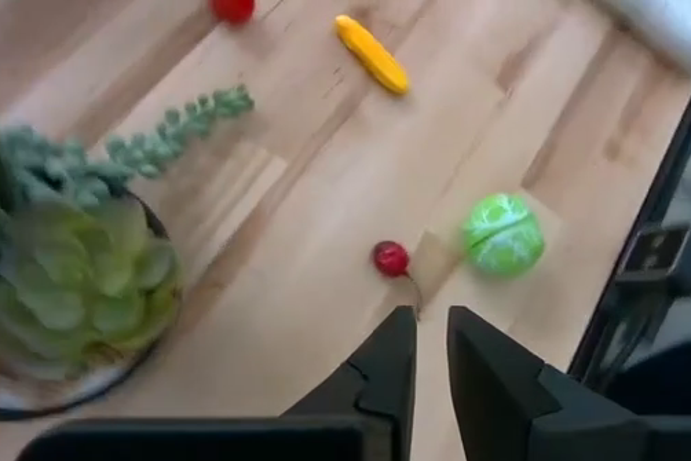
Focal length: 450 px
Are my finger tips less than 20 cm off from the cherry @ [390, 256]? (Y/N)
Y
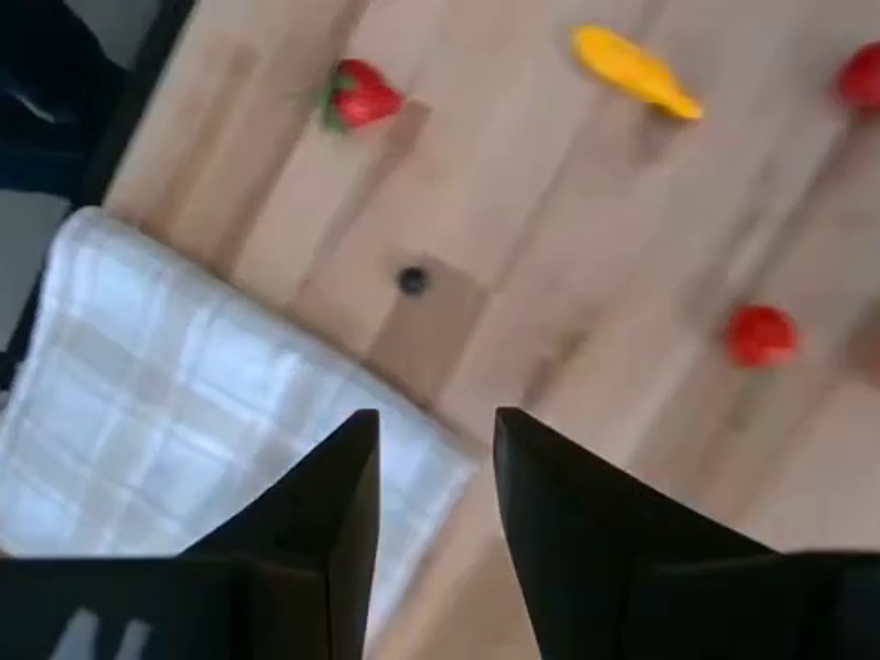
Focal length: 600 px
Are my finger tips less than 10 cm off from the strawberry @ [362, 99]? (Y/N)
N
